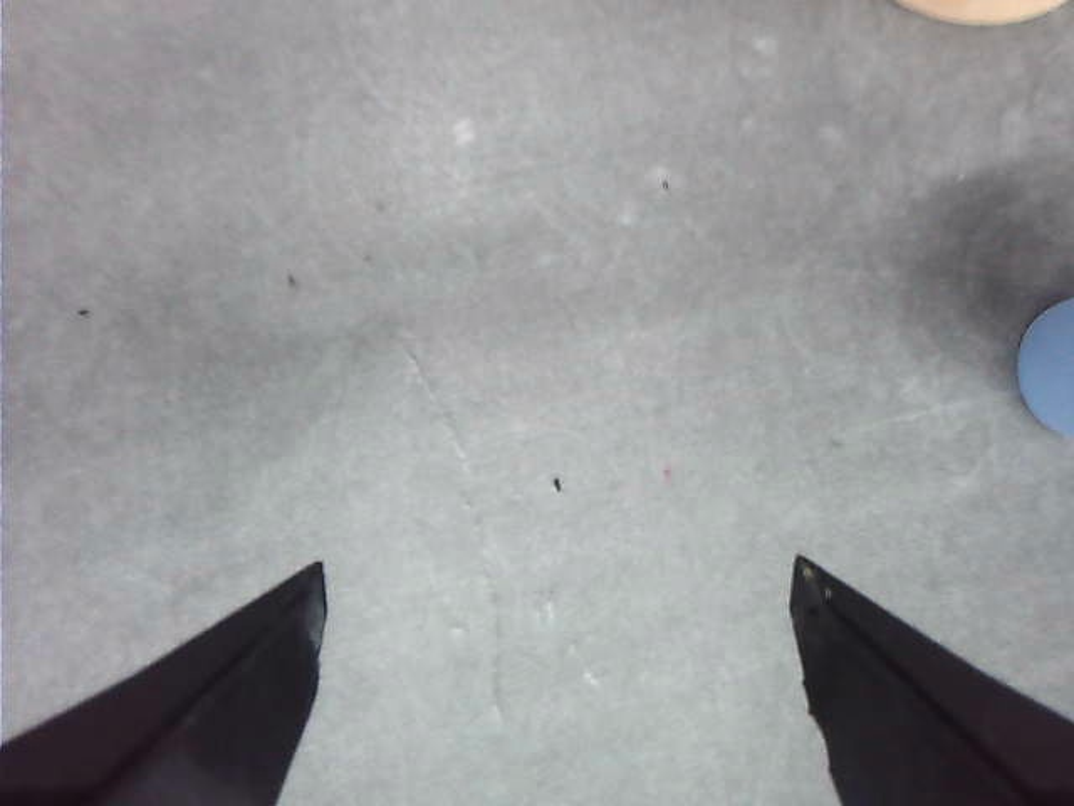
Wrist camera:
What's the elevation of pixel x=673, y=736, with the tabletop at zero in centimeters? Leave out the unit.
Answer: 0.0
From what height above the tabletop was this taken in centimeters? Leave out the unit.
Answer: 29.2
